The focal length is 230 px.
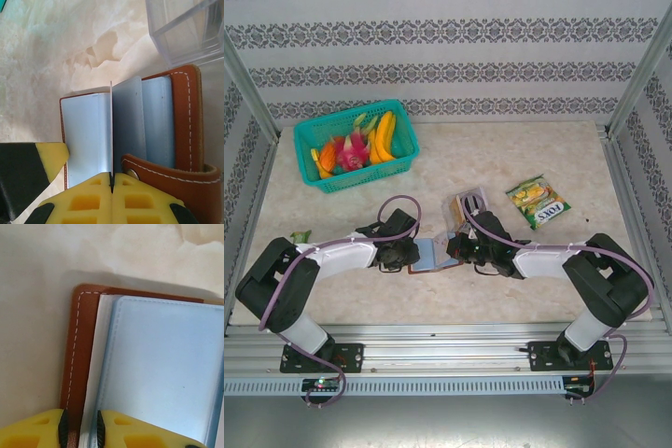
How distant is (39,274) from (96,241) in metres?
0.025

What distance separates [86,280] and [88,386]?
42 millimetres

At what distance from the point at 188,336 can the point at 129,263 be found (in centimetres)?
4.0

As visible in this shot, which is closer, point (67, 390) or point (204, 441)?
point (67, 390)

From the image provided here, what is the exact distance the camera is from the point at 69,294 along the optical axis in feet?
0.285

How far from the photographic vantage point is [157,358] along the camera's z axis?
0.336 ft

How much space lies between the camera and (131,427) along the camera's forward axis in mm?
75

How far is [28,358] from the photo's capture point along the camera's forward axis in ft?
0.278

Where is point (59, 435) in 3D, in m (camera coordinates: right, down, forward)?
(-0.017, 0.033, 0.076)

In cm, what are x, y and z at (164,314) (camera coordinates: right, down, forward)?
(2.1, -0.9, 9.9)

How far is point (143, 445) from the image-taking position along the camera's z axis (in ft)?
0.241

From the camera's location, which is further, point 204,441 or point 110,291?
point 204,441

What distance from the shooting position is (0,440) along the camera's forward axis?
0.063 m

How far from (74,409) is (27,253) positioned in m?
0.062

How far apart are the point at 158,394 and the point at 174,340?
0.025m

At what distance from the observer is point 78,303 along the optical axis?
0.289 feet

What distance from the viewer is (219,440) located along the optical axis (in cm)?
11.4

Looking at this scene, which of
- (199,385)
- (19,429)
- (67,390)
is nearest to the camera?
(19,429)

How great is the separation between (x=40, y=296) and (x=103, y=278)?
26 mm

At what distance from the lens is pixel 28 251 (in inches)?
3.08

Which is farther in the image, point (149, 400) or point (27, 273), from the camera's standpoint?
point (149, 400)

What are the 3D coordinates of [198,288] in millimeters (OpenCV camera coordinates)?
(39, -21, 112)

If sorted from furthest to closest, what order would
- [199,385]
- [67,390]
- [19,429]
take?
1. [199,385]
2. [67,390]
3. [19,429]
